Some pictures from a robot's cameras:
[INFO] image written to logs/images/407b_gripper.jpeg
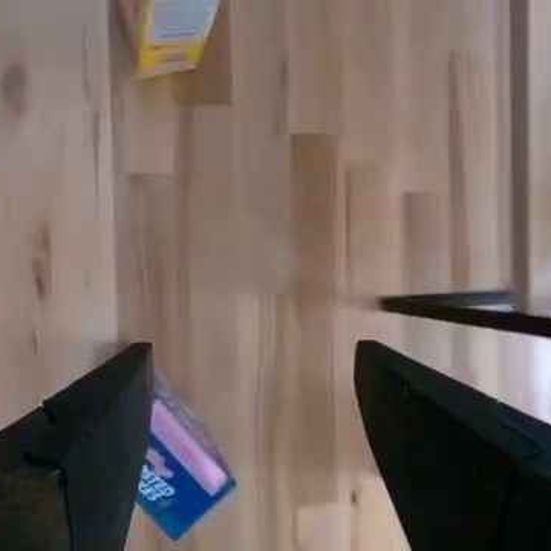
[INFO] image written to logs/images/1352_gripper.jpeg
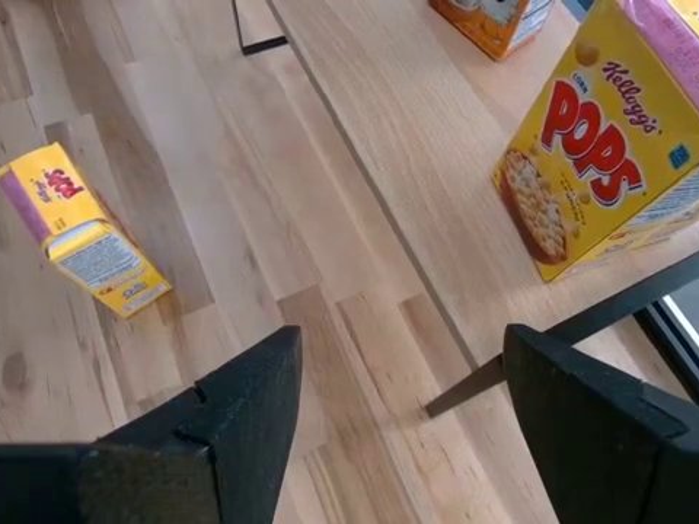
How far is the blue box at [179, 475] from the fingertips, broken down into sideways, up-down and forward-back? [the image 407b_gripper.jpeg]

Travel 2.7 cm left, 11.9 cm down and 9.5 cm forward.

